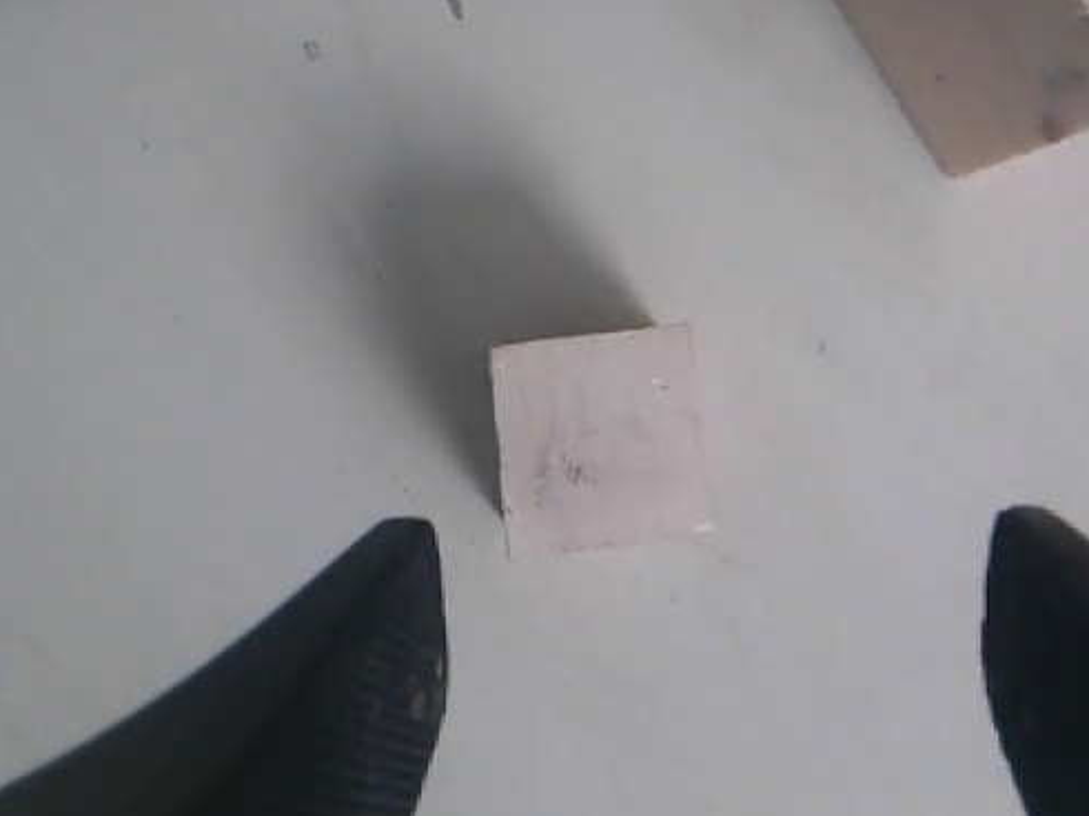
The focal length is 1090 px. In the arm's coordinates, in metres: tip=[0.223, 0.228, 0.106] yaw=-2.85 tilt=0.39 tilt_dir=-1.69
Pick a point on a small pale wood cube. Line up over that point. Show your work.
Small pale wood cube: pixel (595, 411)
Where the gripper would land: (628, 465)
Offset right in the image ≈ -0.006 m
Offset up in the image ≈ 0.010 m
Image right, in the arm's axes = (cos(yaw), sin(yaw)) = (cos(-2.85), sin(-2.85)) = (-0.958, -0.287)
Image up, in the arm's axes = (-sin(yaw), cos(yaw)) = (0.287, -0.958)
Move = offset right × image right + offset up × image up = -0.006 × (-0.958, -0.287) + 0.010 × (0.287, -0.958) = (0.009, -0.008) m
Target = tip + move = (0.223, 0.228) + (0.009, -0.008) = (0.232, 0.220) m
Length of the move = √(0.009² + (-0.008)²) = 0.012 m
Lined up to begin with (within 0.02 m)? 0.012 < 0.02, so yes
